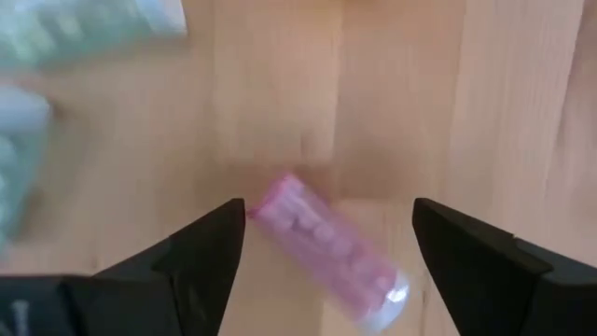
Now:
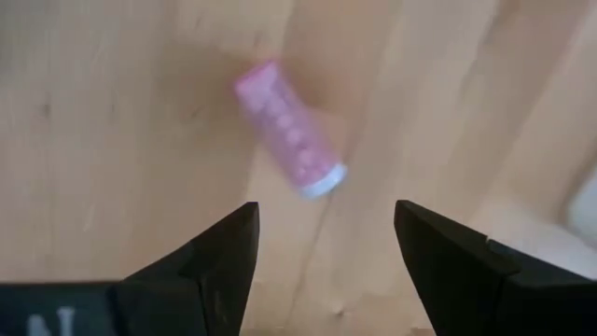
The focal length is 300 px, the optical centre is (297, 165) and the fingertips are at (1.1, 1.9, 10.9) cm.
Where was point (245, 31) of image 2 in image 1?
[289, 135]
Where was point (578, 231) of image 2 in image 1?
out of view
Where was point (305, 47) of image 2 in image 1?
[360, 134]
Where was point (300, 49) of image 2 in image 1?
[354, 139]
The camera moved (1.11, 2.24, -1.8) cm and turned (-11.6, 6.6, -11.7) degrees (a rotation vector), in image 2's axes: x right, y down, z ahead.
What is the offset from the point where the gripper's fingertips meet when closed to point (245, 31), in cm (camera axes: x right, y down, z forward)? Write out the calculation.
Same point in image 1: (289, 135)
Lens distortion: small
Corrected for the turn = (289, 135) rotated by (11.6, -6.6, 11.7) degrees = (266, 67)
Shift in y = 67 - 31 = 36 px
Pixels from centre = 67 - 165 = -98 px
Depth = (focal length · move down - pixels from centre · move ahead) / shift = (300 · 2.24 - (-98) · (-1.8)) / 36 = (672 - 176.4) / 36 = 495.6 / 36 = 13.8 cm
Right of the camera = (x - centre x) · depth / focal length = (245 - 297) · 13.8 / 300 = -2.4 cm
Down from the camera = (y - centre y) · depth / focal length = (31 - 165) · 13.8 / 300 = -6.2 cm
From the fingertips = (right, down, depth) - fingertips = (-2.4, -6.2, 13.8) - (1.1, 1.9, 10.9) = (-3.5, -8.1, 2.9) cm
Would the fingertips close on that exact spot? no
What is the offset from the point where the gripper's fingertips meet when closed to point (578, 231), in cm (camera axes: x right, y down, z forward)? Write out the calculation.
Same point in image 1: out of view, so can't triangulate
Depth by eye ≈ 19.8 cm
Right of the camera ≈ 18.9 cm
Down from the camera ≈ 4.4 cm
From the fingertips = (right, down, depth) - fingertips = (18.9, 4.4, 19.8) - (1.1, 1.9, 10.9) = (17.8, 2.5, 8.9) cm
Would the fingertips close on that exact spot? no
